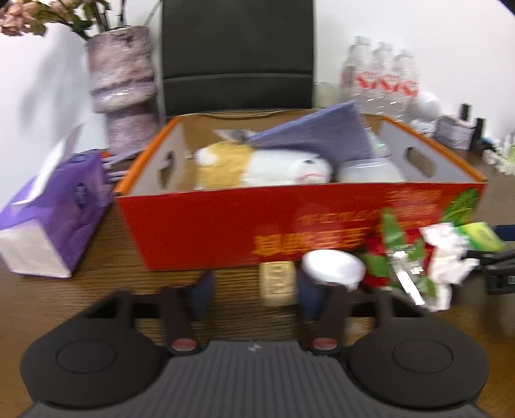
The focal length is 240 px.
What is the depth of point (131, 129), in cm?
37.2
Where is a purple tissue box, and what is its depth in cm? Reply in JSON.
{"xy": [54, 231], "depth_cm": 14.4}
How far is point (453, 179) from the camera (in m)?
0.207
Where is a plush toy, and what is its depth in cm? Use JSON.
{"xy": [226, 164], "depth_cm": 19.4}
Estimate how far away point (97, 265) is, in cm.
17.9
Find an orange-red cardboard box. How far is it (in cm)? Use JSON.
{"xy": [181, 227], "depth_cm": 14.8}
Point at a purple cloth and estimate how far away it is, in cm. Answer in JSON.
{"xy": [333, 132], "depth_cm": 18.4}
